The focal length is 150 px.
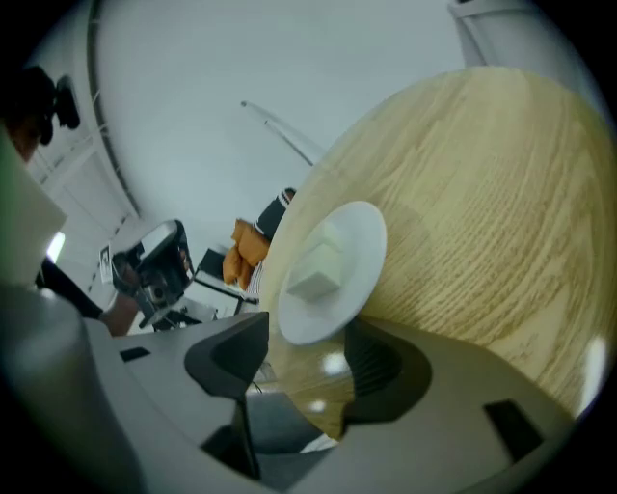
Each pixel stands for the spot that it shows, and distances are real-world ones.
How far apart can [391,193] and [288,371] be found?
21.2 cm

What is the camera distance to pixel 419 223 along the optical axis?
9.4 centimetres

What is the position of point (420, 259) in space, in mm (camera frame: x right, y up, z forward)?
(75, -10, 83)

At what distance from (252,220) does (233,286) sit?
0.913 m

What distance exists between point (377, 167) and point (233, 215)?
55.83 inches

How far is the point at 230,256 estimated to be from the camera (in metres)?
1.563

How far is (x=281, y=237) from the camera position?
346 mm

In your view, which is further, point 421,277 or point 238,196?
point 238,196

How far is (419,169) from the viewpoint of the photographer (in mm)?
111

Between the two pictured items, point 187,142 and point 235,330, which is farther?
point 187,142

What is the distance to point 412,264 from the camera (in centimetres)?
8.7

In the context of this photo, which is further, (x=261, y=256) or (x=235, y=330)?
(x=261, y=256)

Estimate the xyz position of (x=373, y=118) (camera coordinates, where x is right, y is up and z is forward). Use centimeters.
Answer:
(15.2, 29.6, 26.1)

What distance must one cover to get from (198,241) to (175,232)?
2.364m

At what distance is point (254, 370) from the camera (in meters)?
0.068

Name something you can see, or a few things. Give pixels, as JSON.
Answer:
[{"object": "food", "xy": [318, 270]}, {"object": "plate", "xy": [362, 253]}]

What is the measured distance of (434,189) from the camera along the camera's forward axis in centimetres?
9.2

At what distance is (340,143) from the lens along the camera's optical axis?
0.350 m
